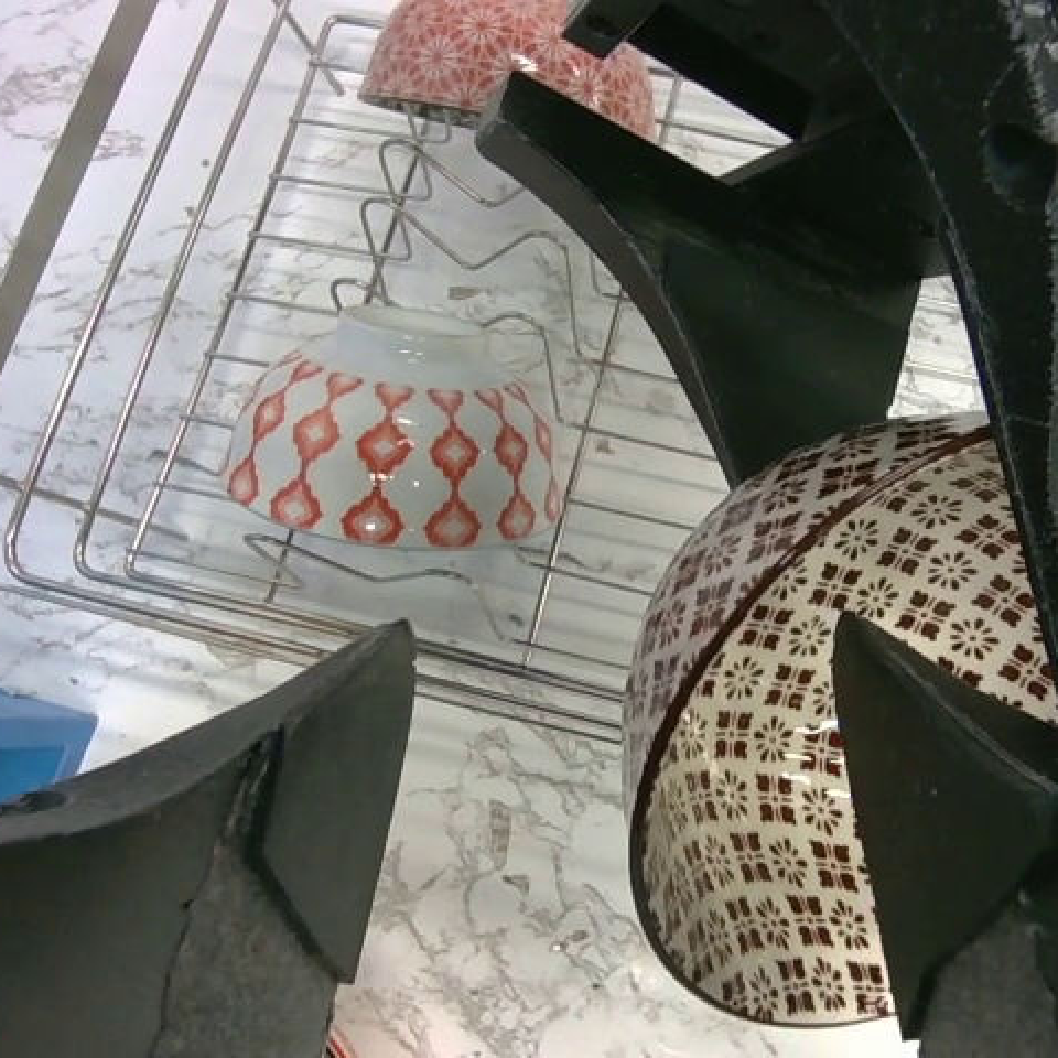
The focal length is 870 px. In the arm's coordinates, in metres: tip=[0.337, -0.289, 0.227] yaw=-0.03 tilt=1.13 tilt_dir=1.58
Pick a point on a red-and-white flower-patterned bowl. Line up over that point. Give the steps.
Red-and-white flower-patterned bowl: pixel (446, 54)
Spot straight below the gripper: (675, 706)
Offset right in the picture ≈ -0.066 m
Offset up in the picture ≈ 0.206 m
Picture right, in the arm's axes = (cos(yaw), sin(yaw)) = (cos(-0.03), sin(-0.03)) = (1.000, -0.030)
Picture up, in the arm's axes = (-sin(yaw), cos(yaw)) = (0.030, 1.000)
Move = offset right × picture right + offset up × picture up = -0.066 × (1.000, -0.030) + 0.206 × (0.030, 1.000) = (-0.060, 0.208) m
New position = tip + move = (0.337, -0.289) + (-0.060, 0.208) = (0.277, -0.081) m
Length of the move = √((-0.060)² + 0.208²) = 0.216 m
Lined up to begin with (within 0.02 m)? 0.216 ≥ 0.02, so no
